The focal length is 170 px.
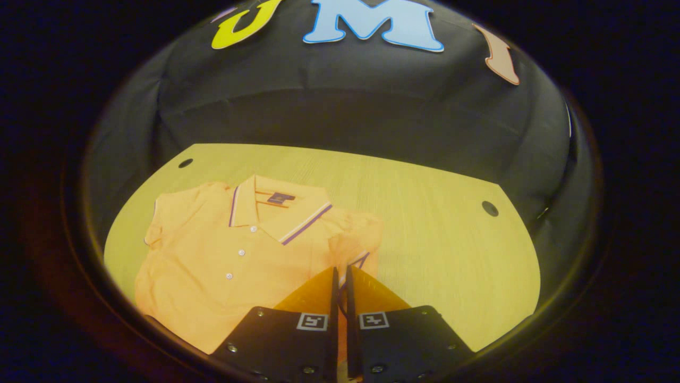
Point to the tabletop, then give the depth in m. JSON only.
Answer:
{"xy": [425, 223], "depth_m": 0.248}

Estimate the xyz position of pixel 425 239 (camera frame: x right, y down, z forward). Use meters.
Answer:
(0.127, 0.073, 0.225)

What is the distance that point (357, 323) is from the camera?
6.2 centimetres

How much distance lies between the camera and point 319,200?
263 millimetres

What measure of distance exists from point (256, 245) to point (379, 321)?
190 mm

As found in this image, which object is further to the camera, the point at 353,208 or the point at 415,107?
the point at 415,107

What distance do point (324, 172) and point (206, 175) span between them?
289mm

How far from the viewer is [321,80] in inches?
12.73

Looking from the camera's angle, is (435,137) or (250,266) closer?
(250,266)

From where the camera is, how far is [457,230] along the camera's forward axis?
237 millimetres

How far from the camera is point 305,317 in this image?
0.207 feet

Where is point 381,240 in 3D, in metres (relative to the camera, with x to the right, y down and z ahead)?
(0.057, 0.070, 0.222)

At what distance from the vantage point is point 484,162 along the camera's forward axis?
360 millimetres

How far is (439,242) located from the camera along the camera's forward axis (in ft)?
0.720

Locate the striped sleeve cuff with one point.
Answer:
(357,260)

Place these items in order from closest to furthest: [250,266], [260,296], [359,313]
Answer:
[359,313], [260,296], [250,266]

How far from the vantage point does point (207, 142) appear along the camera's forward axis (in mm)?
471

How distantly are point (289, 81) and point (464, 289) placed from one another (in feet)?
1.974

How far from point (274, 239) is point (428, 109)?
446 mm
